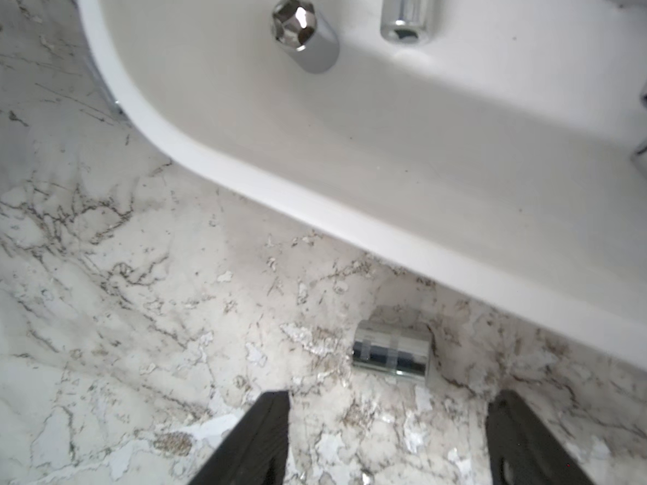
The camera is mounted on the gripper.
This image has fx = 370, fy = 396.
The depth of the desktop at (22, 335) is 16.5 cm.
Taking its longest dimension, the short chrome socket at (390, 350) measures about 2.5 cm.
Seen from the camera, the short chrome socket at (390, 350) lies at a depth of 11.6 cm.
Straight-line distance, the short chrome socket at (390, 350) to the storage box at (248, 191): 7.1 cm.
